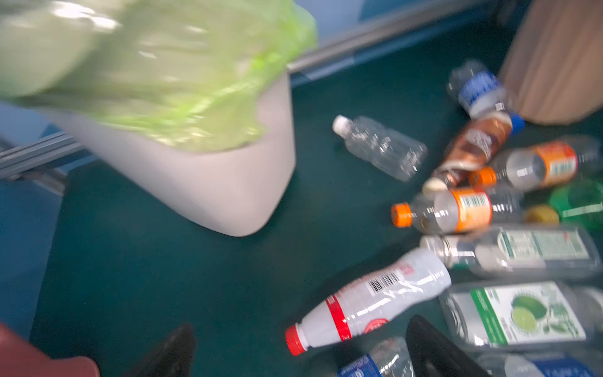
how much further does the gripper need to advance to be level with the bottle at (392,151)
Report lengths in centimeters. Answer: 27.6
From the wrist cam's point of view, where is the bottle at (392,151) relative to the gripper's aim, horizontally and vertically, in centimeters? Count left and down as positive. Answer: (-15.7, -0.6)
